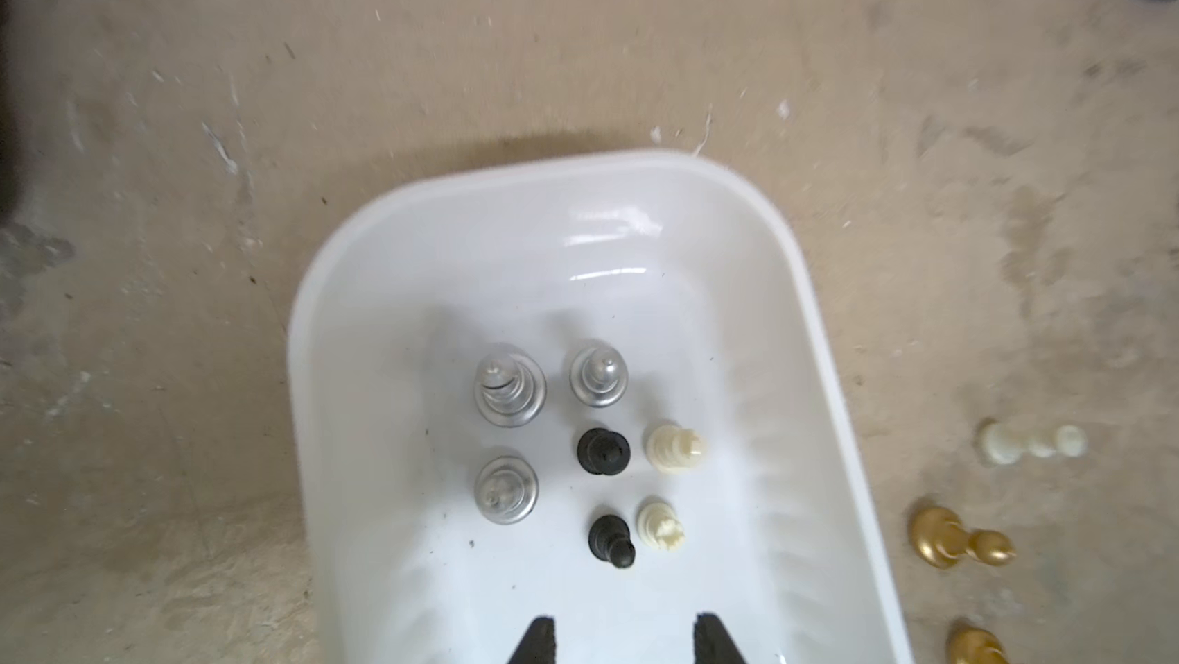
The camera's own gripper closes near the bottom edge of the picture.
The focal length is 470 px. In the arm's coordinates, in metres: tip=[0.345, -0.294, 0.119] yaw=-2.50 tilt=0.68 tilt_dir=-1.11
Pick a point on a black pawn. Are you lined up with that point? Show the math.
Black pawn: pixel (609, 535)
Spot straight below the gripper: (595, 561)
Offset right in the picture ≈ 0.005 m
Offset up in the picture ≈ 0.010 m
Picture right, in the arm's axes = (cos(yaw), sin(yaw)) = (cos(-2.50), sin(-2.50)) = (-0.801, -0.598)
Picture up, in the arm's axes = (-sin(yaw), cos(yaw)) = (0.598, -0.801)
Move = offset right × picture right + offset up × picture up = 0.005 × (-0.801, -0.598) + 0.010 × (0.598, -0.801) = (0.002, -0.011) m
Target = tip + move = (0.345, -0.294) + (0.002, -0.011) = (0.347, -0.305) m
Length of the move = √(0.002² + (-0.011)²) = 0.011 m
Lined up (within 0.02 m)? 0.011 < 0.02, so yes
